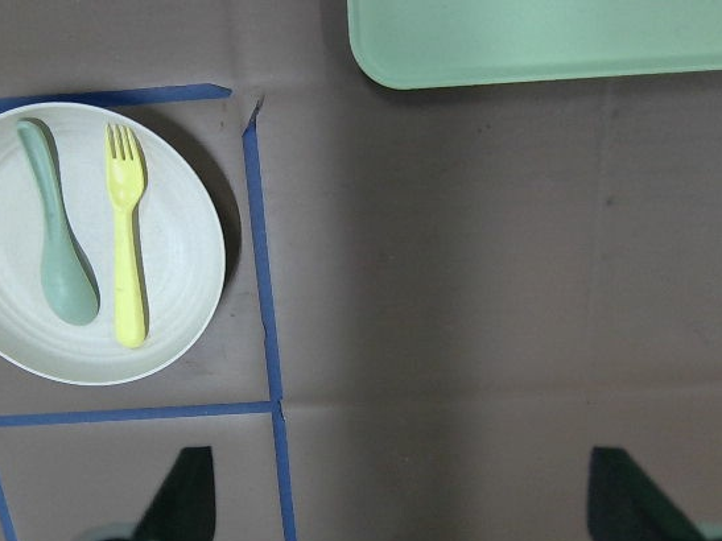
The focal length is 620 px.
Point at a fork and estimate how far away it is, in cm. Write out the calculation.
Position in the image: (124, 159)
Edges: (124, 125), (126, 346)
Size in pixels = √((126 − 124)² + (346 − 125)²) = 221 px
Real size ≈ 15.9 cm
Depth = focal length × real size ÷ size in pixels = 620 × 15.9 ÷ 221 = 44.6 cm
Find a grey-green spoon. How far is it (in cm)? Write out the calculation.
Position in the image: (67, 284)
Edges: (17, 122), (80, 323)
Size in pixels = √((80 − 17)² + (323 − 122)²) = 211 px
Real size ≈ 15.1 cm
Depth = focal length × real size ÷ size in pixels = 620 × 15.1 ÷ 211 = 44.4 cm
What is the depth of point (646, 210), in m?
0.433
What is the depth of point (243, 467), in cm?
50.6
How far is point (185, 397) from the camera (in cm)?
48.7
